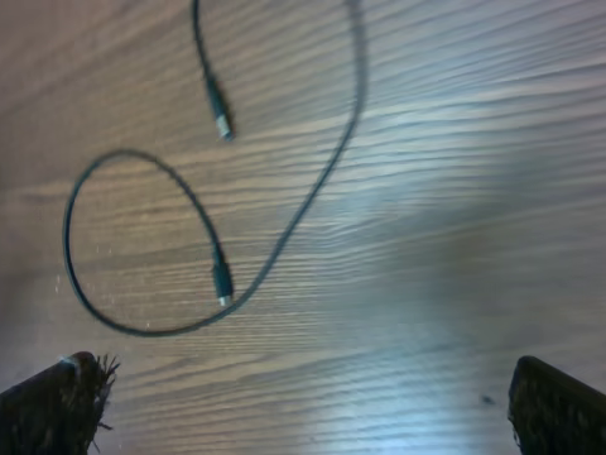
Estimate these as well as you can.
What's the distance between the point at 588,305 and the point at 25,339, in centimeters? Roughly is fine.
47cm

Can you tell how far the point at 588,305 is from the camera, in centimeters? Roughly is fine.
25cm from the camera.

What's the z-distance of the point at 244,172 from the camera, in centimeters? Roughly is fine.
30cm.

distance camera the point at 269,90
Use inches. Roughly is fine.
Somewhere near 11in.

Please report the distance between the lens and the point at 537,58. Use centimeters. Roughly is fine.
The camera is 24cm from the point at 537,58.

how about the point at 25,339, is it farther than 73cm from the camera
nope

